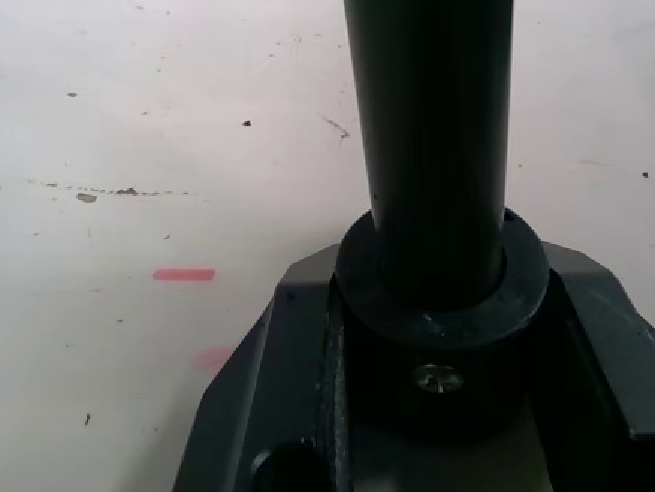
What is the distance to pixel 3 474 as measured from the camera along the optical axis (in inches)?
3.51

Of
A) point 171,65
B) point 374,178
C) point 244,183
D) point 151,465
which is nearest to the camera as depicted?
point 374,178

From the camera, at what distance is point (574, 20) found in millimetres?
162

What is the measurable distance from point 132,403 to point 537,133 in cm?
10.0

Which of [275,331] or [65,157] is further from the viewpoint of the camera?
[65,157]

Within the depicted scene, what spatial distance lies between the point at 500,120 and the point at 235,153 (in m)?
0.08

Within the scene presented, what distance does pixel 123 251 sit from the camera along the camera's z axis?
0.376 ft

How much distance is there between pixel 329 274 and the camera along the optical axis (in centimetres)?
8.0

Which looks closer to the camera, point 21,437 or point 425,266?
point 425,266

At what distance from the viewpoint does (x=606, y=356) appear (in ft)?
0.20

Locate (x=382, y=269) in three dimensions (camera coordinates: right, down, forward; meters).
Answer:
(0.007, 0.003, 0.075)

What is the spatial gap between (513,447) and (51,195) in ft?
0.34

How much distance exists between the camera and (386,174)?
6.5 cm

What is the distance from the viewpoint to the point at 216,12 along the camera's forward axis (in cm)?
16.9

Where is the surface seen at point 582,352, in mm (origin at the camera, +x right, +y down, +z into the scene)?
(29, 12, 64)

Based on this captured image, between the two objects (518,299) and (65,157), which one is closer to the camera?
(518,299)

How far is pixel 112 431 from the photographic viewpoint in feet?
0.30

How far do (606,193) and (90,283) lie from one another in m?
0.10

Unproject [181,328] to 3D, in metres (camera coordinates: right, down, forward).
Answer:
(-0.025, 0.014, 0.103)

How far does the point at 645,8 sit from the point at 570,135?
0.07 metres

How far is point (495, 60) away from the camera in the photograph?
0.06 meters

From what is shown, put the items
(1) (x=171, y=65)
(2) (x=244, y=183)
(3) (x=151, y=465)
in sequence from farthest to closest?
(1) (x=171, y=65), (2) (x=244, y=183), (3) (x=151, y=465)
